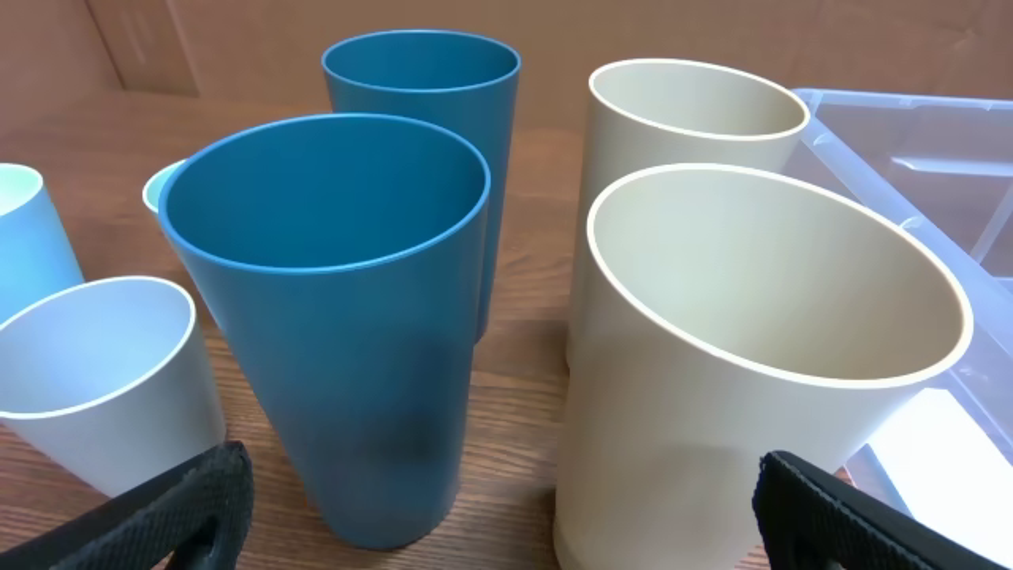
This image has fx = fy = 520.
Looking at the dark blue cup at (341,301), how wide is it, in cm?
The span of the dark blue cup at (341,301) from edge to edge is 7.8cm.
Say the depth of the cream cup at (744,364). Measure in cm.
The cream cup at (744,364) appears at a camera distance of 9.9cm.
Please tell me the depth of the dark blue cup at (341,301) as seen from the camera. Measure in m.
The distance between the lens and the dark blue cup at (341,301) is 0.120m.
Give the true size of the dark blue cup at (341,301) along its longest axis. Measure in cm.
Lengthwise, the dark blue cup at (341,301) comes in at around 13.6cm.
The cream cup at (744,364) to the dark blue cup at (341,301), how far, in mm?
The cream cup at (744,364) and the dark blue cup at (341,301) are 88mm apart.
